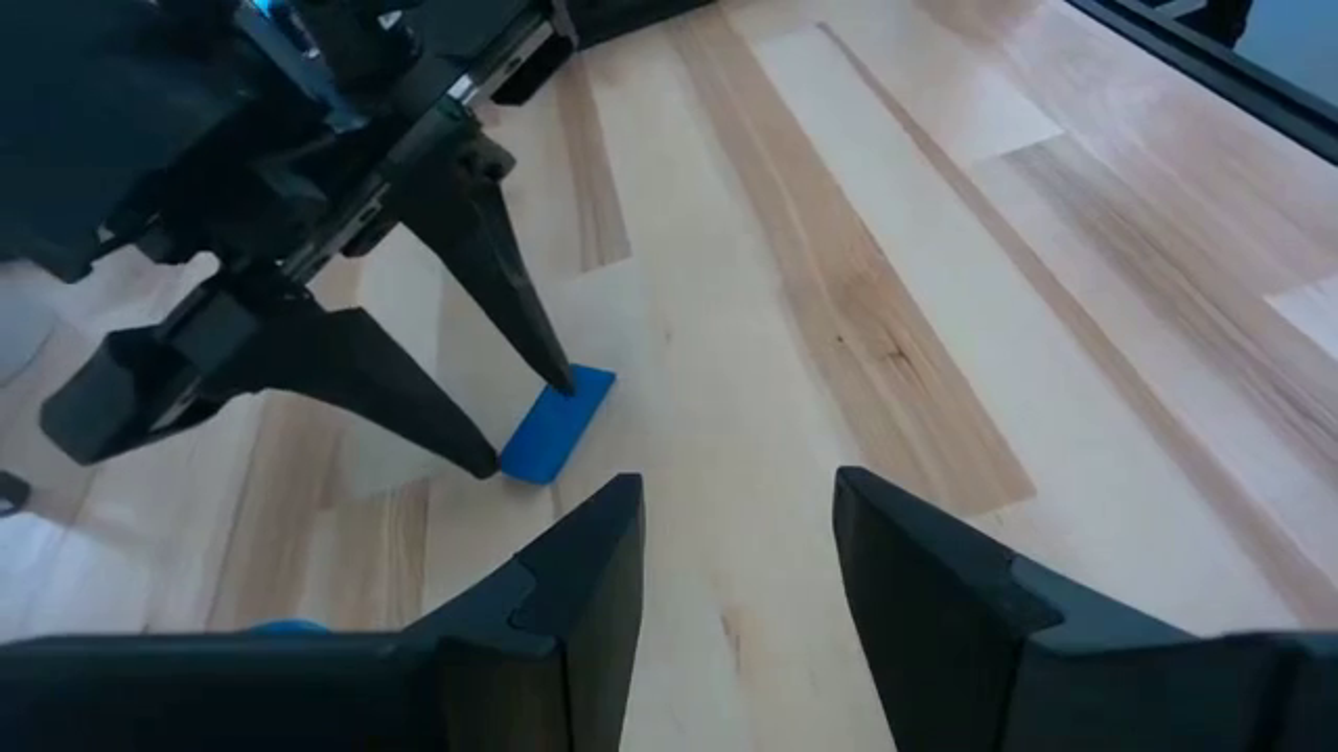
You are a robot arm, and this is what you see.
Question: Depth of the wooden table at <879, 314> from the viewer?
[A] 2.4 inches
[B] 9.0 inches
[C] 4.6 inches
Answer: [B] 9.0 inches

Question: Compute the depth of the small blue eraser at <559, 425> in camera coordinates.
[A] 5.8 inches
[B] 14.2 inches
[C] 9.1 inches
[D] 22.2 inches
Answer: [C] 9.1 inches

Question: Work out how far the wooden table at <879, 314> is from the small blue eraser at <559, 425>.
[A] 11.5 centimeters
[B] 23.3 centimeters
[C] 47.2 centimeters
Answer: [A] 11.5 centimeters

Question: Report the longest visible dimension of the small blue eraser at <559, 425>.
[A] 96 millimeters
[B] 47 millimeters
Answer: [B] 47 millimeters

